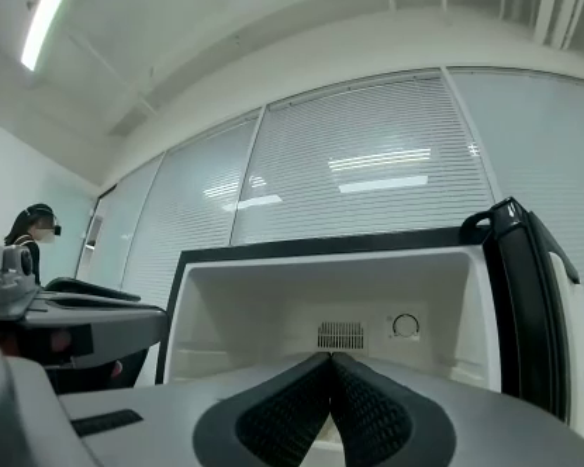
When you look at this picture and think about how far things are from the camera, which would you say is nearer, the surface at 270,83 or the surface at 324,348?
The surface at 324,348.
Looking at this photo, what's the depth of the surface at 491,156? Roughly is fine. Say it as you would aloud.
Five hundred sixty-two millimetres.
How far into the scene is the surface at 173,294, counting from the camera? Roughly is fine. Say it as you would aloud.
Three hundred millimetres.
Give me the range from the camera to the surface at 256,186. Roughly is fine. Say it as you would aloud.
One thousand fifty-five millimetres.
